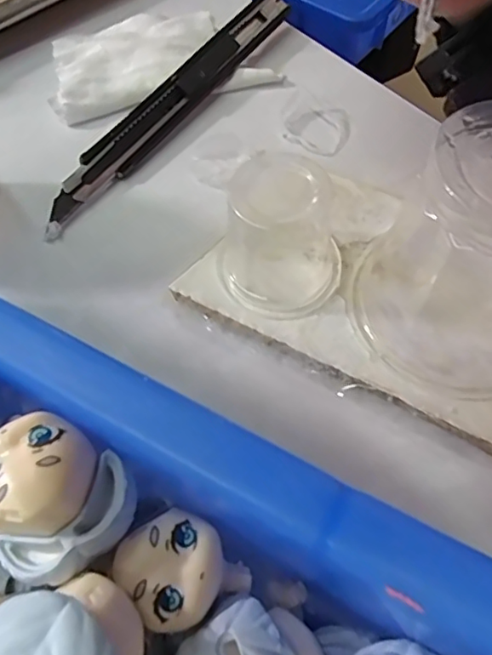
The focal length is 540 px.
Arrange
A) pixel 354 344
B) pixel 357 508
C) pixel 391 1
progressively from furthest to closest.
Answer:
pixel 391 1 > pixel 354 344 > pixel 357 508

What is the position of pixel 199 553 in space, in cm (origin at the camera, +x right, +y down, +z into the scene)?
(-0.8, 3.9, 10.1)

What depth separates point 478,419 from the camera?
147 mm

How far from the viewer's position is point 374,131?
0.692 feet

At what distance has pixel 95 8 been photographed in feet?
0.839

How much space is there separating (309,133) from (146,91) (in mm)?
70

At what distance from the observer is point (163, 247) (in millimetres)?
188

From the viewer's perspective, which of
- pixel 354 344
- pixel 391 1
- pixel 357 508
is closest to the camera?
pixel 357 508

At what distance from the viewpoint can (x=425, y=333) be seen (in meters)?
0.159

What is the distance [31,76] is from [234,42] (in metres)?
0.092

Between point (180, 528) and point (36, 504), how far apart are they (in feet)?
0.086

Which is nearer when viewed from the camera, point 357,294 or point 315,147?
point 357,294

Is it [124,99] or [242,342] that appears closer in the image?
[242,342]

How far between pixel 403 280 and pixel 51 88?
0.569 ft

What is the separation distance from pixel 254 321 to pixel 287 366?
0.017m

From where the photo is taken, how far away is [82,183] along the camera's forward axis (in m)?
0.194

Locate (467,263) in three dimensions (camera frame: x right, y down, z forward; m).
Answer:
(0.070, -0.021, 0.169)

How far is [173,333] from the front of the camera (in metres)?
0.171

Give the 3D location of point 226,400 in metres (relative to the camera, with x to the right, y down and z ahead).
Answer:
(-0.005, 0.021, 0.162)

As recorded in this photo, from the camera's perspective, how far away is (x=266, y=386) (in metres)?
0.164

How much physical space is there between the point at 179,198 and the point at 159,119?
0.035m

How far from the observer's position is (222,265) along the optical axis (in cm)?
17.3
